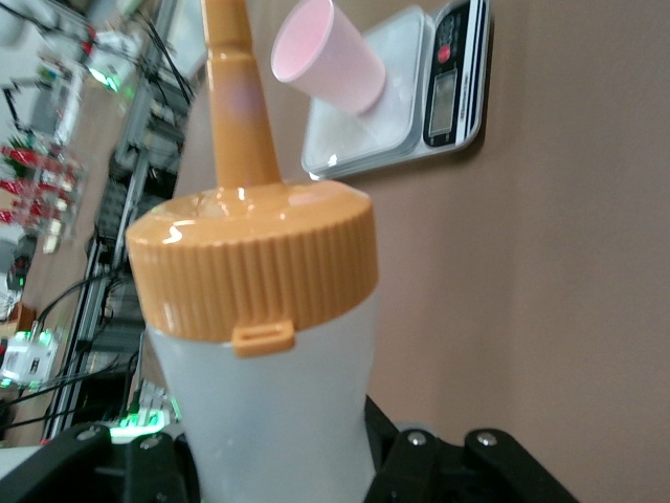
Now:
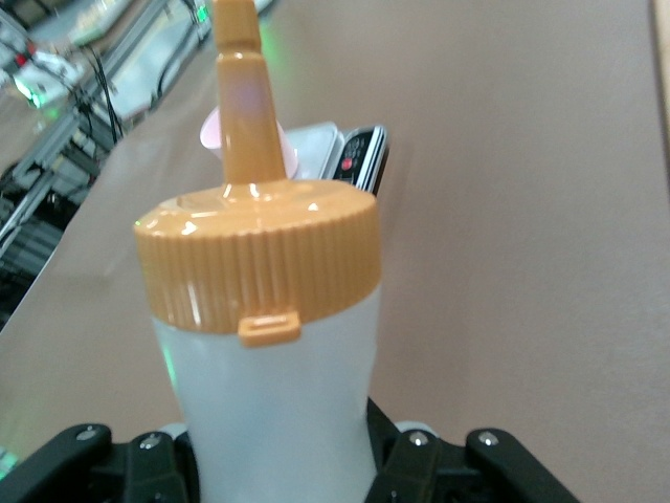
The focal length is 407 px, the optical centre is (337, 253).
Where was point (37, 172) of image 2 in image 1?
[133, 152]
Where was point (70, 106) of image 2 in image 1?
[141, 79]
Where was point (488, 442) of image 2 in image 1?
on the gripper
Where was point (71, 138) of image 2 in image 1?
[151, 111]
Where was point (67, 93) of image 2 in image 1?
[134, 68]
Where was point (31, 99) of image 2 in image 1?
[108, 83]
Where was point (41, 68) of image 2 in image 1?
[106, 50]
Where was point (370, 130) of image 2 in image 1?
[465, 2]
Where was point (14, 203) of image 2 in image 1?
[125, 186]
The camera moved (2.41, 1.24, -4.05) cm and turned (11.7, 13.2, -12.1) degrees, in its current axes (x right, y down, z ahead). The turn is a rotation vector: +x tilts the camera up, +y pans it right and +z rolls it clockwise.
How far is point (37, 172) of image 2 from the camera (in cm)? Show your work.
Match in image 1: (133, 152)
Lens distortion: small
With the camera's turn undone = (133, 152) rotated by (-11.7, -13.2, 12.1) degrees = (33, 173)
Disparity in x = 33 - 37 = -4 px, too small to triangulate
Depth by eye ~ 125.2 cm
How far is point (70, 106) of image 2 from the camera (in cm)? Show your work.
Match in image 1: (141, 79)
Lens distortion: small
With the camera's turn undone = (141, 79) rotated by (-11.7, -13.2, 12.1) degrees = (69, 106)
Disparity in x = 69 - 70 = -1 px, too small to triangulate
Depth by eye ~ 131.5 cm
